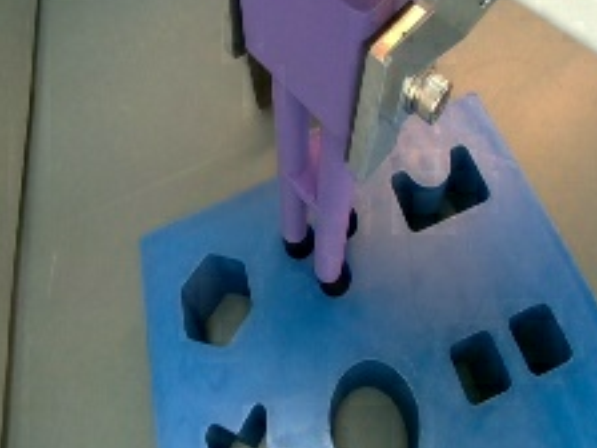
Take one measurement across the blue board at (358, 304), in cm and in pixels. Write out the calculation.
Physical span ≈ 23.9 cm
Edges: (147, 304), (595, 304)
Apparent span = 595 - 147 = 448 px
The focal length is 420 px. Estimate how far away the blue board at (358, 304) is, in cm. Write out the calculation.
Distance = focal length · physical span / apparent span = 420 · 23.9 / 448 = 22.4 cm
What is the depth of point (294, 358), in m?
0.22
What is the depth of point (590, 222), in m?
0.28
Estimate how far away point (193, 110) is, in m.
0.37
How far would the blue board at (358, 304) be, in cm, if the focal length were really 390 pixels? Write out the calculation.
Distance = focal length · physical span / apparent span = 390 · 23.9 / 448 = 20.8 cm
